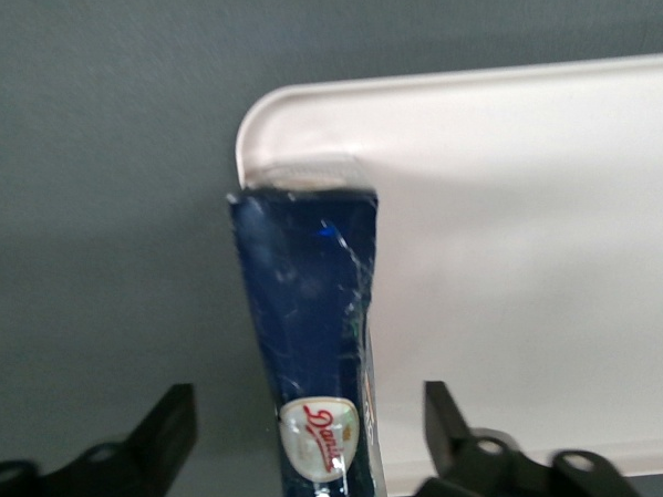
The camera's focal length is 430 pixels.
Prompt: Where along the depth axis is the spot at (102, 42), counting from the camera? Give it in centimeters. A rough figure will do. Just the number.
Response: 16

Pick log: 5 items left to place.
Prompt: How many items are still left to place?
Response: 5 items left

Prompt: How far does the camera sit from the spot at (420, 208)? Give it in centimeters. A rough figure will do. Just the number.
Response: 18

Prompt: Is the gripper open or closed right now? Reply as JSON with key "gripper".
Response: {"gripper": "open"}

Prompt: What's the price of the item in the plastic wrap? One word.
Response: Unknown

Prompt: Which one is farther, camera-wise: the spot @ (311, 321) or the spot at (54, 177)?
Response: spot at (54, 177)

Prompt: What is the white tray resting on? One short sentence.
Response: The white tray is resting on a grey surface.

